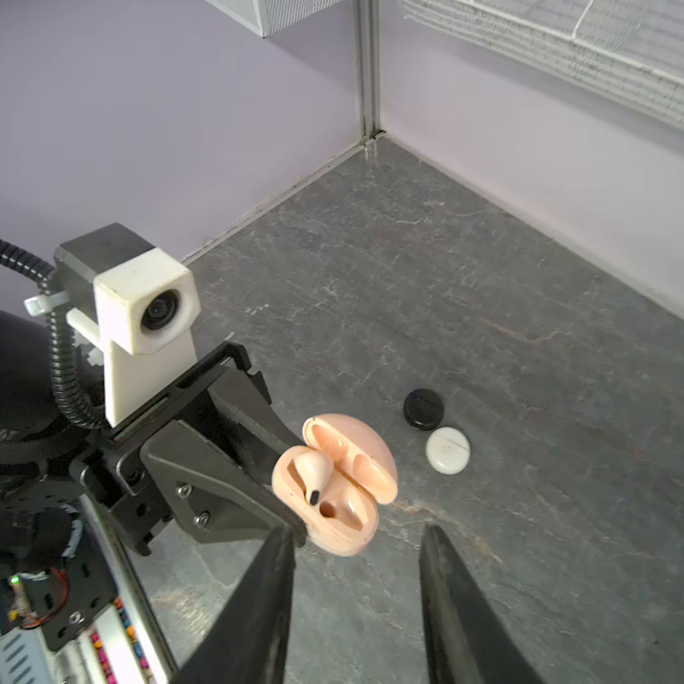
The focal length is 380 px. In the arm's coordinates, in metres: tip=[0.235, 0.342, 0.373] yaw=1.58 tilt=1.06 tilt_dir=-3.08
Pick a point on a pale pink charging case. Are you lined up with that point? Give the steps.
Pale pink charging case: pixel (339, 491)
Spot straight below the gripper: (380, 589)
Error right in the picture ≈ -0.010 m
Error up in the picture ≈ 0.026 m
Picture right, in the arm's axes = (cos(yaw), sin(yaw)) = (cos(1.58), sin(1.58)) = (-0.009, 1.000)
Picture up, in the arm's axes = (-sin(yaw), cos(yaw)) = (-1.000, -0.009)
Move = error right × picture right + error up × picture up = -0.010 × (-0.009, 1.000) + 0.026 × (-1.000, -0.009) = (-0.026, -0.010) m
Goal = tip + move = (0.235, 0.342) + (-0.026, -0.010) = (0.209, 0.332) m
Length of the move = √((-0.026)² + (-0.010)²) = 0.028 m
Lined up (within 0.02 m)? 0.028 ≥ 0.02, so no
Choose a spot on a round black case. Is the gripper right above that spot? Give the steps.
Round black case: pixel (424, 408)
Spot straight below the gripper: (380, 589)
Error right in the picture ≈ 0.062 m
Error up in the picture ≈ 0.173 m
Picture right, in the arm's axes = (cos(yaw), sin(yaw)) = (cos(1.58), sin(1.58)) = (-0.009, 1.000)
Picture up, in the arm's axes = (-sin(yaw), cos(yaw)) = (-1.000, -0.009)
Move = error right × picture right + error up × picture up = 0.062 × (-0.009, 1.000) + 0.173 × (-1.000, -0.009) = (-0.174, 0.060) m
Goal = tip + move = (0.235, 0.342) + (-0.174, 0.060) = (0.061, 0.402) m
Length of the move = √((-0.174)² + 0.060²) = 0.184 m
Lined up (within 0.02 m)? 0.184 ≥ 0.02, so no
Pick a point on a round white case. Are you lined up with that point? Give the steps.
Round white case: pixel (447, 451)
Spot straight below the gripper: (380, 589)
Error right in the picture ≈ 0.082 m
Error up in the picture ≈ 0.124 m
Picture right, in the arm's axes = (cos(yaw), sin(yaw)) = (cos(1.58), sin(1.58)) = (-0.009, 1.000)
Picture up, in the arm's axes = (-sin(yaw), cos(yaw)) = (-1.000, -0.009)
Move = error right × picture right + error up × picture up = 0.082 × (-0.009, 1.000) + 0.124 × (-1.000, -0.009) = (-0.125, 0.081) m
Goal = tip + move = (0.235, 0.342) + (-0.125, 0.081) = (0.110, 0.423) m
Length of the move = √((-0.125)² + 0.081²) = 0.149 m
Lined up (within 0.02 m)? 0.149 ≥ 0.02, so no
